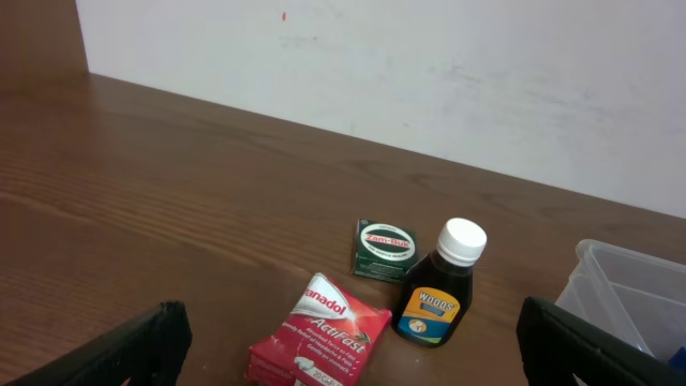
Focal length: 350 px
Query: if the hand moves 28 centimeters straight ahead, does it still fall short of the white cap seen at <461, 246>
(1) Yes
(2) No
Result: (2) No
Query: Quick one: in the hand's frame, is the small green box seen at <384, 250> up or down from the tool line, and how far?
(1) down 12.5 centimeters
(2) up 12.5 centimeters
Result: (1) down 12.5 centimeters
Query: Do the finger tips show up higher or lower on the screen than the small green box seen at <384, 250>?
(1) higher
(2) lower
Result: (2) lower
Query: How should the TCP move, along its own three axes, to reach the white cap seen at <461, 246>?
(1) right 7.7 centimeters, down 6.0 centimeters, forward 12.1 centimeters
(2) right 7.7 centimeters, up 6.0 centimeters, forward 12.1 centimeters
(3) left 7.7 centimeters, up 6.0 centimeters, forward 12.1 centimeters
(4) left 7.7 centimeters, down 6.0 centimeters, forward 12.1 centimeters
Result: (1) right 7.7 centimeters, down 6.0 centimeters, forward 12.1 centimeters
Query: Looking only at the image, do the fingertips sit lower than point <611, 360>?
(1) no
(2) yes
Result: (1) no
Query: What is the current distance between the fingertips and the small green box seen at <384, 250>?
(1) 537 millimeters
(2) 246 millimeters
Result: (2) 246 millimeters
